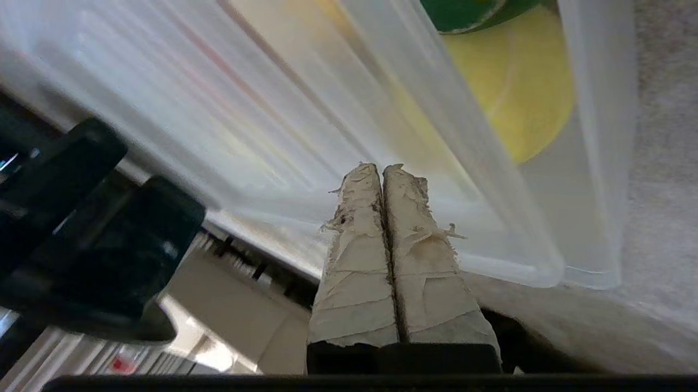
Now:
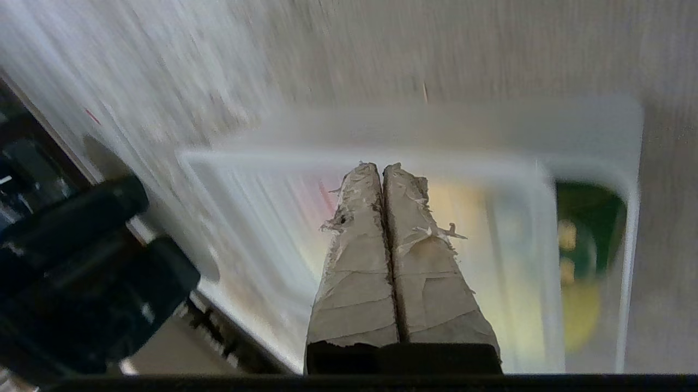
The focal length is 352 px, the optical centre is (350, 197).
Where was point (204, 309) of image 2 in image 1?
[223, 238]
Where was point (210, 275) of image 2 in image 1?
[212, 207]
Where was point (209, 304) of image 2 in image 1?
[227, 233]
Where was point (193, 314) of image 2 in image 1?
[214, 243]
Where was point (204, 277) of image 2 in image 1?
[209, 210]
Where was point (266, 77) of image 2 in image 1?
out of view
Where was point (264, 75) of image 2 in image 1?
out of view
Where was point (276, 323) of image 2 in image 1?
[287, 238]
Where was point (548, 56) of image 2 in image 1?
out of view
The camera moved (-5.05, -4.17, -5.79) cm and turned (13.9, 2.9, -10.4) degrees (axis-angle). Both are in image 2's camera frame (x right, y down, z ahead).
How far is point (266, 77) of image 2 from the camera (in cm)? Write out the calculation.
Match in image 1: out of view, so can't triangulate
Depth by eye ≈ 31.5 cm
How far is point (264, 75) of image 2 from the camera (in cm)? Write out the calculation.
Match in image 1: out of view, so can't triangulate
Depth by eye ≈ 31.5 cm
